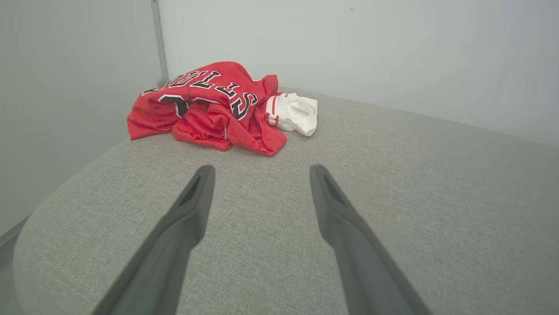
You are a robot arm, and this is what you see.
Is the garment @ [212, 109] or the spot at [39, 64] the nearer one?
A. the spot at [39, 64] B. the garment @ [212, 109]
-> B
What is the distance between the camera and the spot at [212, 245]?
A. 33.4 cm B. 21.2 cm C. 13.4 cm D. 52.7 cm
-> B
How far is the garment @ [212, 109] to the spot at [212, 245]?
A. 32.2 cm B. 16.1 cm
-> B
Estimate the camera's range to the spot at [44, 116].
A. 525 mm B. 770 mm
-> A
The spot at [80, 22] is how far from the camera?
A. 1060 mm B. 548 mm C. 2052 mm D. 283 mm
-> B
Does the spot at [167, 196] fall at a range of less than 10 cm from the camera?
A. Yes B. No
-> B
